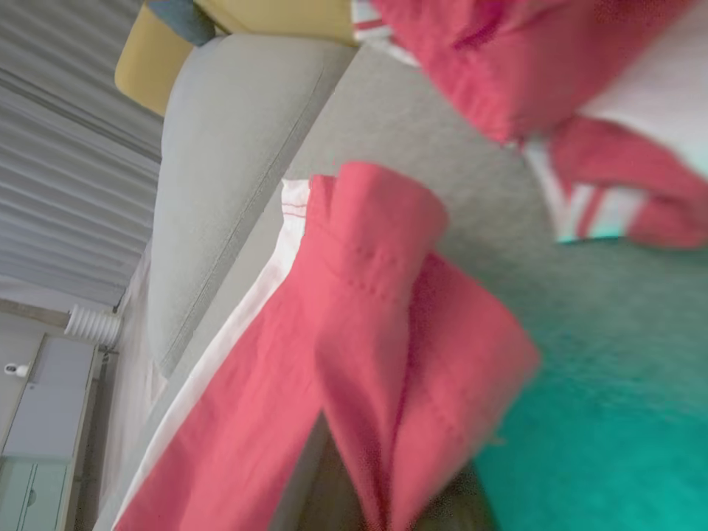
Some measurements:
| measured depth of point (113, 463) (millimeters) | 1925 |
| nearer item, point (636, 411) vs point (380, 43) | point (636, 411) |
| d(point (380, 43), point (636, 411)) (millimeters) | 180 |
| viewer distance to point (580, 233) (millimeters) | 85 |
